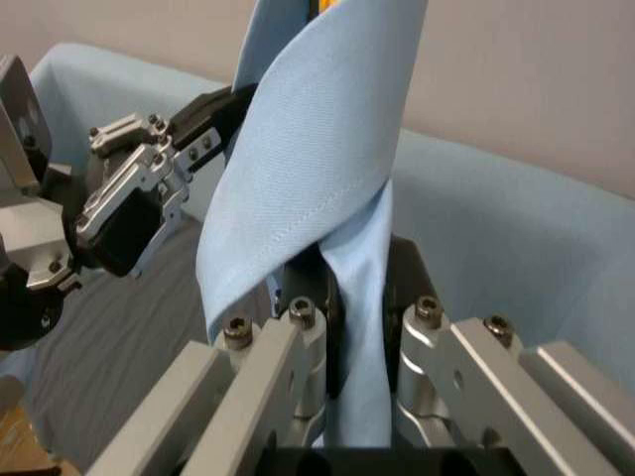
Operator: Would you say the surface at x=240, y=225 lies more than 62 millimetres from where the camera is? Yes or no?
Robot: yes
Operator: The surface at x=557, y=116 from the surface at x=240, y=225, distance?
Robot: The surface at x=240, y=225 lies at a distance from the surface at x=557, y=116 of about 641 millimetres.
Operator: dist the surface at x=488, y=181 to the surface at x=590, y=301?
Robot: The straight-line distance between the surface at x=488, y=181 and the surface at x=590, y=301 is 221 millimetres.
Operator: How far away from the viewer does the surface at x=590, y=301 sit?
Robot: The camera's distance to the surface at x=590, y=301 comes out to 529 millimetres.
